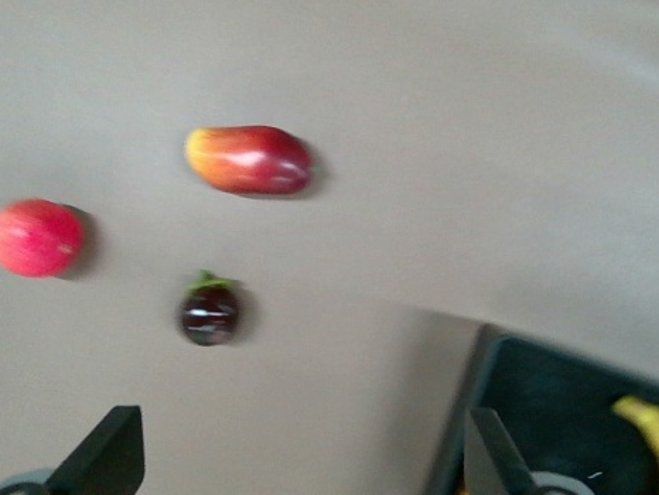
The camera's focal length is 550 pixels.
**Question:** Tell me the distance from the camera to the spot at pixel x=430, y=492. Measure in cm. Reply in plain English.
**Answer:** The camera is 51.6 centimetres from the spot at pixel x=430, y=492.

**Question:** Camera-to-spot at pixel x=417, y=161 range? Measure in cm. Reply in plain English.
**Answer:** I'd estimate 53.1 centimetres.

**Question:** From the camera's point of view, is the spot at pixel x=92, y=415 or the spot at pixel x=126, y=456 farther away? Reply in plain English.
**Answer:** It would be the spot at pixel x=92, y=415.

